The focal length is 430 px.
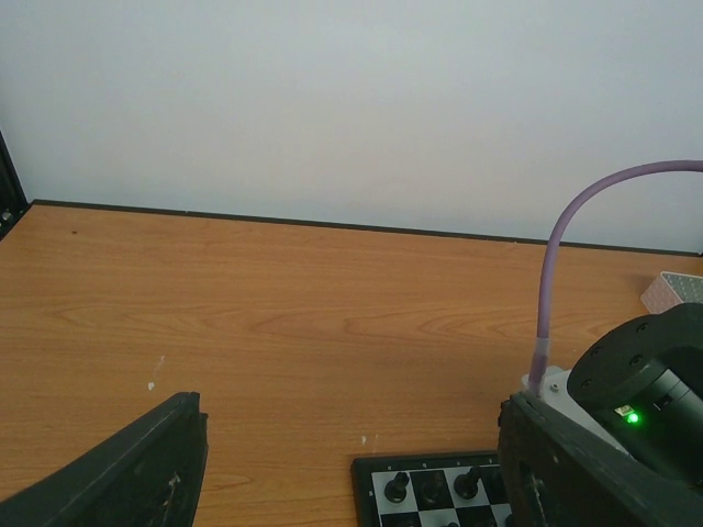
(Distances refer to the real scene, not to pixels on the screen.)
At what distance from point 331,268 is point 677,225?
26.08 inches

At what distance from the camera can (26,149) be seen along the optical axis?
57.6cm

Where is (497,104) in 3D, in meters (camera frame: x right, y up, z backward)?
(0.208, 0.224, -0.598)

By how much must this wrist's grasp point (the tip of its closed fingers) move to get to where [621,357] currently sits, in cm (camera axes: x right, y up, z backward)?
(12.6, -0.8, -10.3)

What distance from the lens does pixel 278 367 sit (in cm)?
44.5

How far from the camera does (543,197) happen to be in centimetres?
70.8

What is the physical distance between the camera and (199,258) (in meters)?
0.551

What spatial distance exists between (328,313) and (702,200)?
706 mm

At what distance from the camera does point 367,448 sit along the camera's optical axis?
0.392m

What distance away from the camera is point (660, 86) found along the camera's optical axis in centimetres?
60.1

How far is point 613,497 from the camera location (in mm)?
61

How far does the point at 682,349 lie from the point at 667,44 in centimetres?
59.0

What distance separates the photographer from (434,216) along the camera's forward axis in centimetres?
71.2

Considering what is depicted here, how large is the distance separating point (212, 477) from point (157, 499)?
30.9 cm

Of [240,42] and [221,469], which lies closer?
[221,469]

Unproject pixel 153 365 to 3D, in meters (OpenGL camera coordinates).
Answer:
(-0.192, -0.099, -0.422)

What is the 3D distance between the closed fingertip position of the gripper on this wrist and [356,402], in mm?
347

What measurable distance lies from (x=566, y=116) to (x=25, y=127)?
74.2 centimetres

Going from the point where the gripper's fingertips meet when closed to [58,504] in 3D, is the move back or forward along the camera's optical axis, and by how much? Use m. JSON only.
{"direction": "back", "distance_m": 0.040}

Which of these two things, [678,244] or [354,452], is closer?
[354,452]

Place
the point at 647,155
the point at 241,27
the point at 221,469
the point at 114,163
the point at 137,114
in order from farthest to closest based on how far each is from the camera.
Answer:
the point at 647,155
the point at 114,163
the point at 137,114
the point at 241,27
the point at 221,469

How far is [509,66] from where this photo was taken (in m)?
0.564

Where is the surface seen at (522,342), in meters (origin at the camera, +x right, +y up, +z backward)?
(0.216, -0.096, -0.532)

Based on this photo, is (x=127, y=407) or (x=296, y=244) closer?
(x=127, y=407)

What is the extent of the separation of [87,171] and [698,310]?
0.685 meters

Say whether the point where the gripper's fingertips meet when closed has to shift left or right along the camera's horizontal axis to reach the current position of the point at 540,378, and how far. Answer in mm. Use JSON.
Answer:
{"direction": "right", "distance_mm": 129}

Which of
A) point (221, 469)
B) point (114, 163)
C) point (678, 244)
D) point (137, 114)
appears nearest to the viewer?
point (221, 469)
